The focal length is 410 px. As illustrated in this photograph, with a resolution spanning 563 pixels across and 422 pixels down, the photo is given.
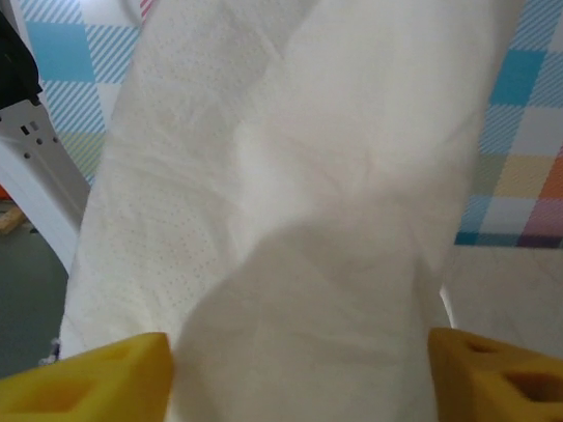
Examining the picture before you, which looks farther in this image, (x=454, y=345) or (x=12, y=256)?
(x=12, y=256)

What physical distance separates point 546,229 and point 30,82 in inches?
34.61

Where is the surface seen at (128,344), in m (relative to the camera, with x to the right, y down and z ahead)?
(-0.031, 0.027, 0.085)

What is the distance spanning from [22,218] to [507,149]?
2.864 feet

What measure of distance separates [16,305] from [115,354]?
0.62 m

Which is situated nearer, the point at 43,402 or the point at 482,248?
the point at 43,402

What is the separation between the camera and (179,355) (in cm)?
10.0

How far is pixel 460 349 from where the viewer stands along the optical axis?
7.7 centimetres

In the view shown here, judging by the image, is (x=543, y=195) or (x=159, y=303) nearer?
(x=159, y=303)

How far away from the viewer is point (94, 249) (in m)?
0.11

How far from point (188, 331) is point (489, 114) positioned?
692 millimetres

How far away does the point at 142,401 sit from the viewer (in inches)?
3.13

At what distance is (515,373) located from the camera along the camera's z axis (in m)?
0.07

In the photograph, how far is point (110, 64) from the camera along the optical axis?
63.3 centimetres

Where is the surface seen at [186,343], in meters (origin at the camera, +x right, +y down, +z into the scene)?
(-0.023, 0.032, 0.101)

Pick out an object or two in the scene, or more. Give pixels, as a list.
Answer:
- napkin (306, 158)

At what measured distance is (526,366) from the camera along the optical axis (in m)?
0.07

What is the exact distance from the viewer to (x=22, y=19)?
23.50 inches
